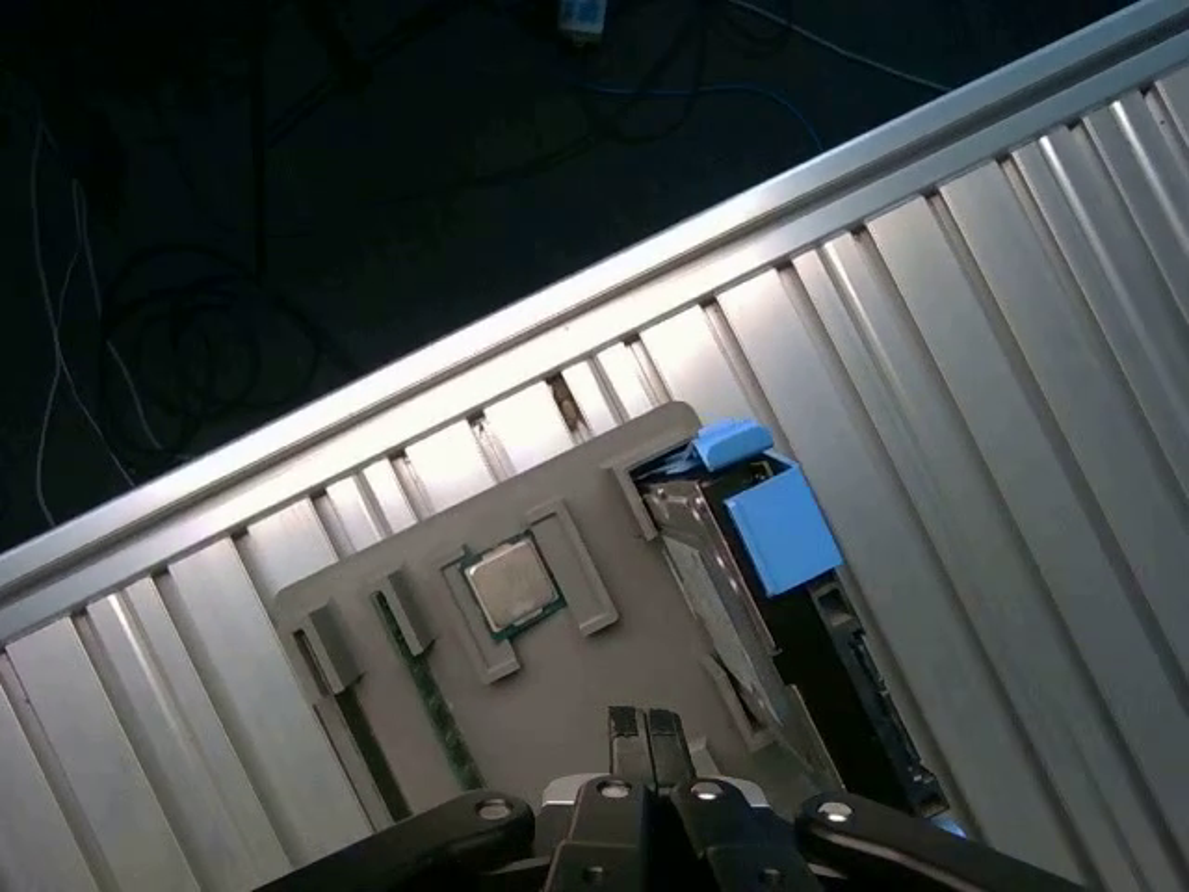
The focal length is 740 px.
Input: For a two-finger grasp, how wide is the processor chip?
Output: It measures about 3.3 centimeters.
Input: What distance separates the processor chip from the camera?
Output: 31.9 centimeters or so.
